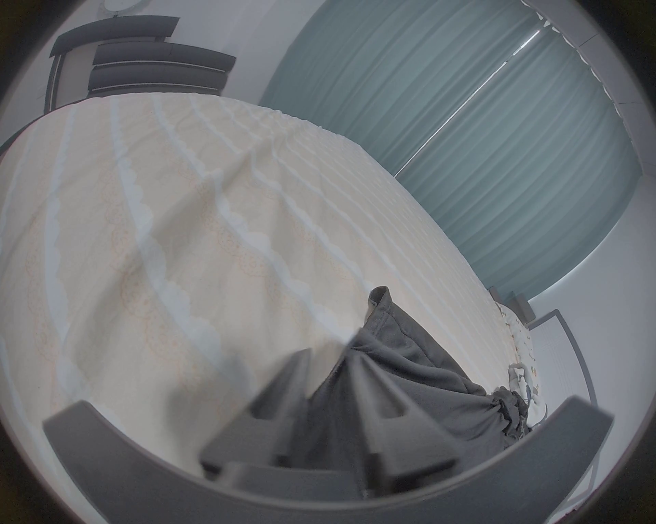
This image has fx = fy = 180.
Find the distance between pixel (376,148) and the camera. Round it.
49 inches or so.
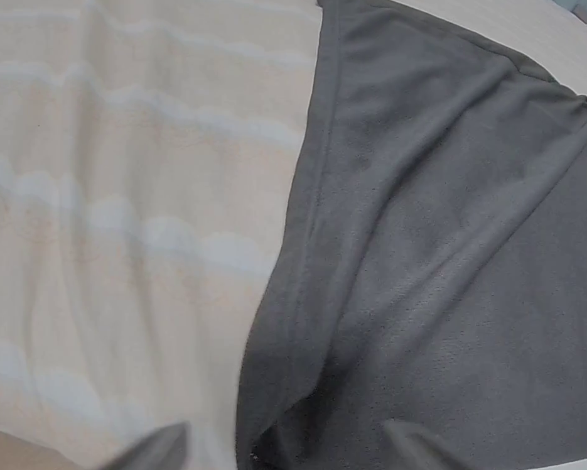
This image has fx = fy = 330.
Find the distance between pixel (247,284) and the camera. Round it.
5 inches or so.
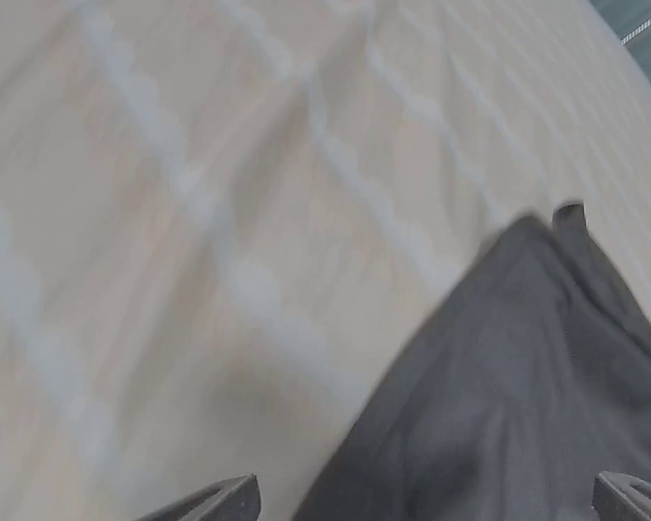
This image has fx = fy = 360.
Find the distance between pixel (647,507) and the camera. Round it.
2 inches or so.
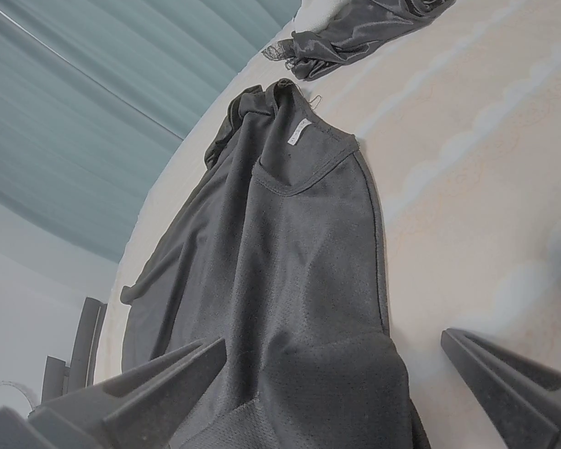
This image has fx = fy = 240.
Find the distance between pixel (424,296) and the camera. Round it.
3 inches or so.
